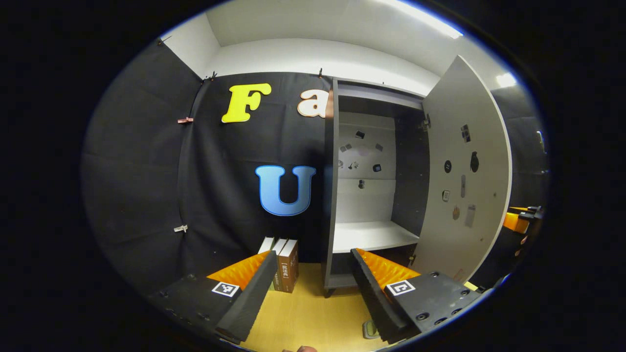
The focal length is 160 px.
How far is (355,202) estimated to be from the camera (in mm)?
747

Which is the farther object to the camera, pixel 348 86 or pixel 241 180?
pixel 241 180

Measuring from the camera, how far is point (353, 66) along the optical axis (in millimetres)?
870

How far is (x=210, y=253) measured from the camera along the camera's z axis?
29.59 inches

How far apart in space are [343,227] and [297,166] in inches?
17.24

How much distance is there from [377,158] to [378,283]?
30.02 inches

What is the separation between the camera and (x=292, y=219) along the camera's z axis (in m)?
0.859

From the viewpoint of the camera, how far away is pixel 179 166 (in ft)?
2.131

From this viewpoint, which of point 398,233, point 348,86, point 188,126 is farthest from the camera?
point 188,126

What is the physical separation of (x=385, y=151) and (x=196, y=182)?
3.539ft

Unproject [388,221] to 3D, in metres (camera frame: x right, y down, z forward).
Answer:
(0.410, 0.262, 0.737)

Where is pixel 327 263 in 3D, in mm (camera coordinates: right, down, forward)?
(55, 332, 462)

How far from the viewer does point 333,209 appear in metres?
0.450

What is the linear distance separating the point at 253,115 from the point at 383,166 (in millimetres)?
805

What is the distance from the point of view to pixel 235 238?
32.18 inches

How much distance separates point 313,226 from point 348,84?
2.699ft

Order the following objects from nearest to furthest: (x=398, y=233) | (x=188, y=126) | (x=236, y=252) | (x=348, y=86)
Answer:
(x=348, y=86), (x=398, y=233), (x=188, y=126), (x=236, y=252)

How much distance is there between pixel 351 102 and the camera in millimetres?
547

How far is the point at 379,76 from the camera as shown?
2.912ft

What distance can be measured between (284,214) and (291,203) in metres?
0.085

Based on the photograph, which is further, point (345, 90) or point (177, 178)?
point (177, 178)

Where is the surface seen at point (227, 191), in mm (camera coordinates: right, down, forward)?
(-481, 86, 794)
